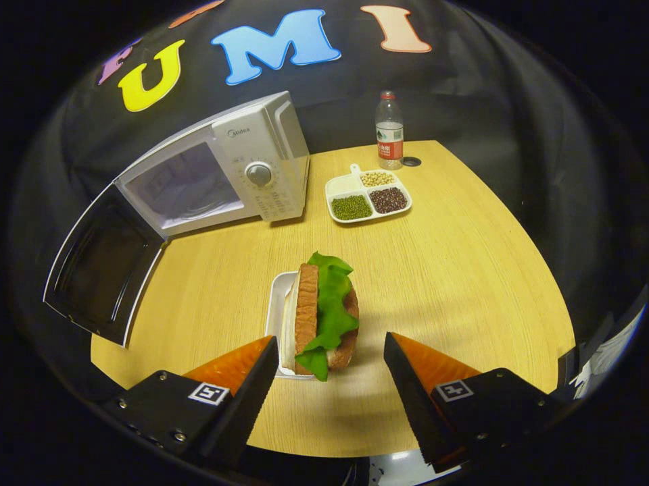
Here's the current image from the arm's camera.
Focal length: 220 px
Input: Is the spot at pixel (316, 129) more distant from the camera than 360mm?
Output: Yes
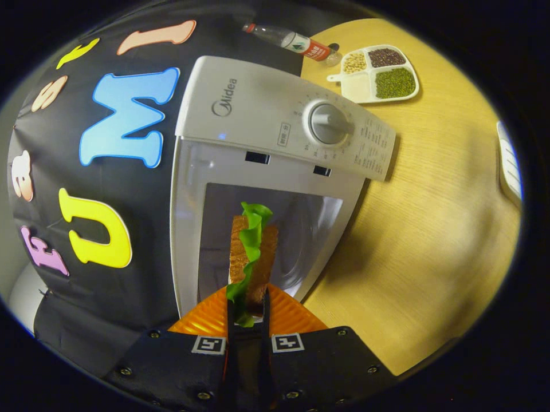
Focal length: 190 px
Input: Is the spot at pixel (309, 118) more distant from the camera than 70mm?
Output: Yes
